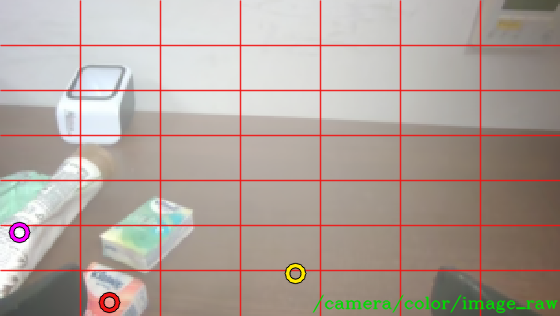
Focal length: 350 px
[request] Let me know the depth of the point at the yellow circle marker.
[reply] 31.5 centimetres
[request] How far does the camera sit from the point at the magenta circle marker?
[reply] 27.4 centimetres
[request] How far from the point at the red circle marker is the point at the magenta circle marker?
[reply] 10.8 centimetres
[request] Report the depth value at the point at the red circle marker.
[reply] 24.6 centimetres
